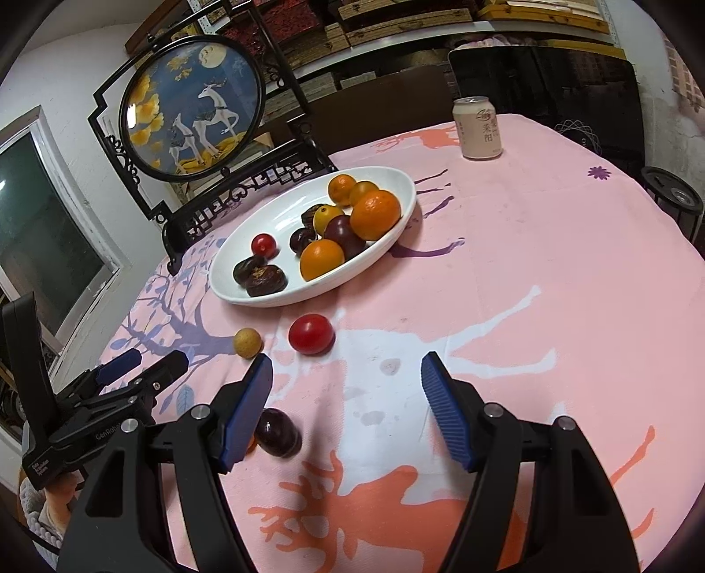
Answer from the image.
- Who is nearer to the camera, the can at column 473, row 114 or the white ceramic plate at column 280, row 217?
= can
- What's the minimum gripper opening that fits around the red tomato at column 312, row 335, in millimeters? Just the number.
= 32
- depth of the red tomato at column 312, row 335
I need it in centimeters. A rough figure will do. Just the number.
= 19
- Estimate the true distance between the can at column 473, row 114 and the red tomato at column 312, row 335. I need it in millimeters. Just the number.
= 345
